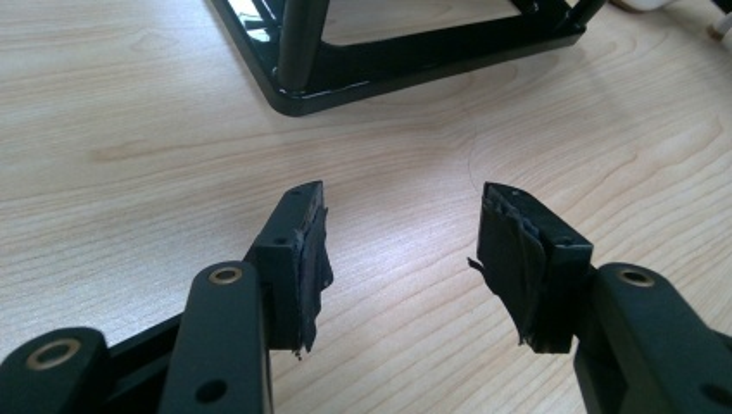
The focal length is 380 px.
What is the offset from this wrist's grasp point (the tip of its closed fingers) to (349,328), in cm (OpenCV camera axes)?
(-1.7, 4.6, 3.7)

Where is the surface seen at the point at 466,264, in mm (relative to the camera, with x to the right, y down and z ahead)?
(48, 27, 179)

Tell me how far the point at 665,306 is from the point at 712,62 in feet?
1.486

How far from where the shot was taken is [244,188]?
0.162m

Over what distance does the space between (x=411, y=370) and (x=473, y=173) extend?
4.30 inches

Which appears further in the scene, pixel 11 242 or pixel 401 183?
pixel 401 183

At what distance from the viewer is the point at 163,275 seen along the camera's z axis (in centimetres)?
13.7

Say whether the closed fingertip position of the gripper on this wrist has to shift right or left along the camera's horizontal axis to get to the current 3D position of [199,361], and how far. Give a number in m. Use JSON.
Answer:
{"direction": "left", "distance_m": 0.033}

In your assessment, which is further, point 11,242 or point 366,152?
point 366,152

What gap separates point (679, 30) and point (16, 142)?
0.535 m

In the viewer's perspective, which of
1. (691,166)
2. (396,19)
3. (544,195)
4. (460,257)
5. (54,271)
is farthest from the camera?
(691,166)

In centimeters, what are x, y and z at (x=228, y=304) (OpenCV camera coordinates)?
(-2.3, 1.7, 6.4)

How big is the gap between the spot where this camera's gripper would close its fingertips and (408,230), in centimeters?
6.7

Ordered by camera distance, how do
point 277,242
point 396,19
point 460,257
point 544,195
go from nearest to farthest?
point 277,242
point 460,257
point 544,195
point 396,19

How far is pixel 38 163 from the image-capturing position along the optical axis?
142 mm

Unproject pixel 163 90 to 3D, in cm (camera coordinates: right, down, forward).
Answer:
(-9.3, -5.4, 17.1)

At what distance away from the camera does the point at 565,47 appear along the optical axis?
11.69 inches

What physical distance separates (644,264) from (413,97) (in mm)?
165

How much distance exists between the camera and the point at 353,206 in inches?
6.85

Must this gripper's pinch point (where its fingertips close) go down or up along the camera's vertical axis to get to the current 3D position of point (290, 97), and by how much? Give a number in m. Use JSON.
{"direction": "up", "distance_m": 0.054}

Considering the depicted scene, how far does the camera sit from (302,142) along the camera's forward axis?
182mm

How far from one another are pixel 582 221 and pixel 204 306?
21.5cm

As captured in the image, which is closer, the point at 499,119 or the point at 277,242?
the point at 277,242

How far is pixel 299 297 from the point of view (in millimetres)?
78

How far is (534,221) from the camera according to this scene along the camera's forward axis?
81 millimetres

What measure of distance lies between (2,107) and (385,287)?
16.9cm

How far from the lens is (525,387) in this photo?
16.0cm
